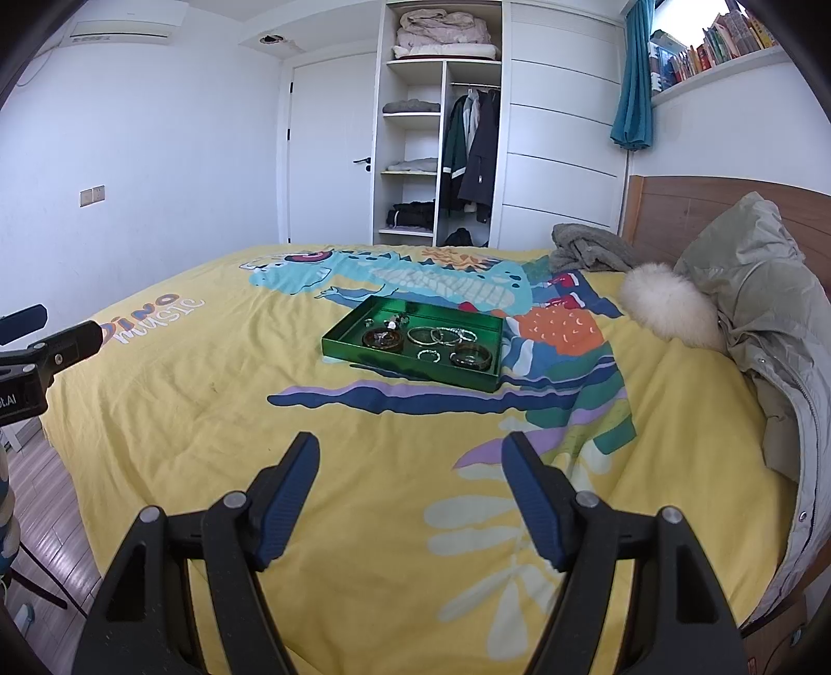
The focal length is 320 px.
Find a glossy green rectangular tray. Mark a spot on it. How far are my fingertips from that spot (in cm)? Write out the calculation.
Where the fingertips would meet: pixel (413, 437), depth ≈ 12.9 cm
Glossy green rectangular tray: pixel (376, 308), depth ≈ 71.7 cm
Ahead = object depth − fingertip depth = 71.7 − 12.9 = 58.8 cm
Right of the fingertips ≈ -7.9 cm
Down from the fingertips ≈ -13.0 cm
Straight-line distance = √(ahead² + right² + down²) = √(58.8² + (-7.9)² + (-13.0)²) = 60.7 cm
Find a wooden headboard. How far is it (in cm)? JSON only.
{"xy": [668, 209], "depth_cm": 81.0}
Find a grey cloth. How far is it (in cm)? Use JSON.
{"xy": [584, 247], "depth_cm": 84.4}
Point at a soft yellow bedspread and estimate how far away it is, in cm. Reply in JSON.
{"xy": [411, 566], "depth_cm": 24.2}
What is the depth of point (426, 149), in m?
1.988
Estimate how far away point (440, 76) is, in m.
1.486
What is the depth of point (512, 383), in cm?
48.1
